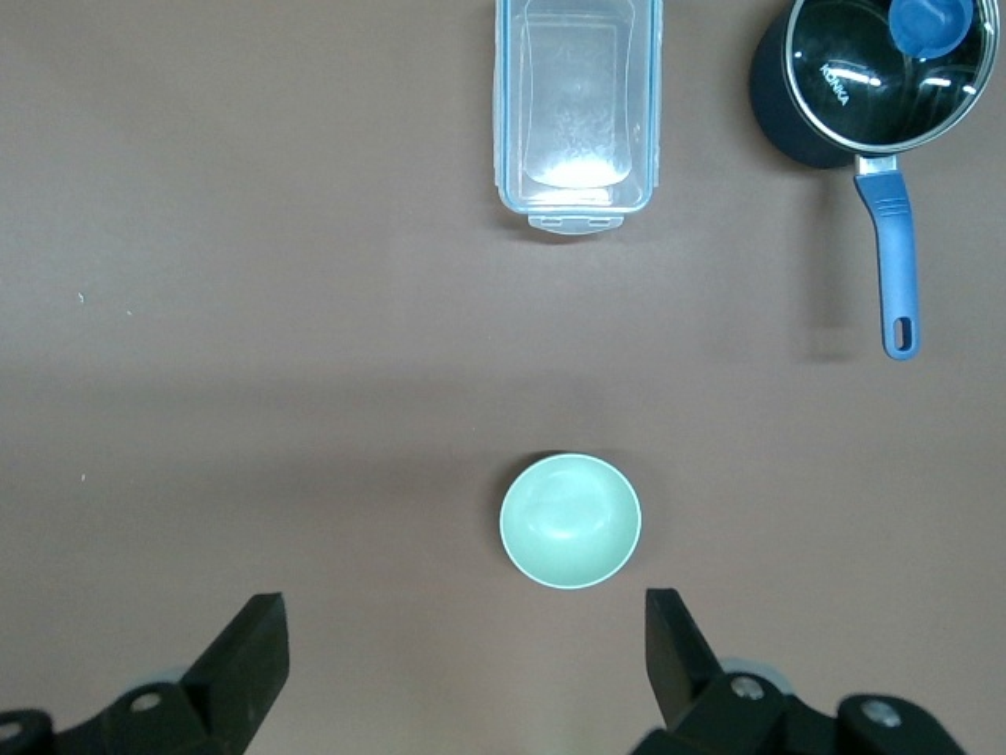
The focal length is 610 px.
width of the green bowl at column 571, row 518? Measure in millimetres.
My estimate is 136 mm.
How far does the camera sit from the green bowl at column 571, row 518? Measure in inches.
It's about 24.4 in away.
